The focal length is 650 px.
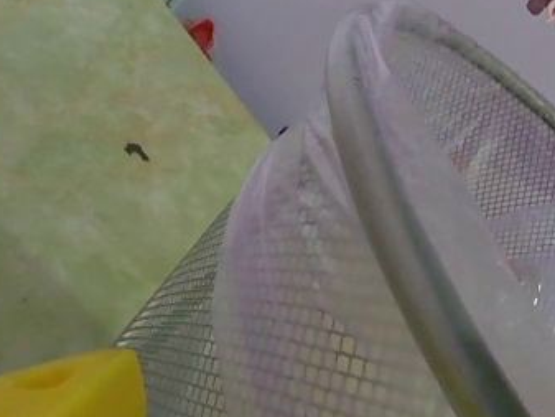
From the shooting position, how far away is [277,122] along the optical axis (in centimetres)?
76.9

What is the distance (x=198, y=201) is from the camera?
553 mm

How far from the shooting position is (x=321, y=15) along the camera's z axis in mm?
712

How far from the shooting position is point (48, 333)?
1.294 ft

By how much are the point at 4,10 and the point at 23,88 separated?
89 millimetres

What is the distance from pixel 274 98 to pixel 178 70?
0.14 meters

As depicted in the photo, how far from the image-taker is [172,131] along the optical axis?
0.59 meters

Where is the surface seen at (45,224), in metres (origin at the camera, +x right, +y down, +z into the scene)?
(-0.146, 0.009, 0.439)

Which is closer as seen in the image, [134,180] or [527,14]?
[134,180]

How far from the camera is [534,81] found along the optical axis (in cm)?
60.7

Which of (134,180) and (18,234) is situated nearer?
(18,234)

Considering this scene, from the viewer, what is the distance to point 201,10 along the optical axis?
0.80 metres

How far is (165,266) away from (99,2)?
30.9 cm

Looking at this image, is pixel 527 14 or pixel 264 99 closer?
pixel 527 14

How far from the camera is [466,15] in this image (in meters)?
0.63

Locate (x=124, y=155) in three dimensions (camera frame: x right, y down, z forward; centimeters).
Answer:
(-11.9, -4.3, 53.1)

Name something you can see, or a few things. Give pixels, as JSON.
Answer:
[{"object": "mesh wall", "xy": [290, 404]}]
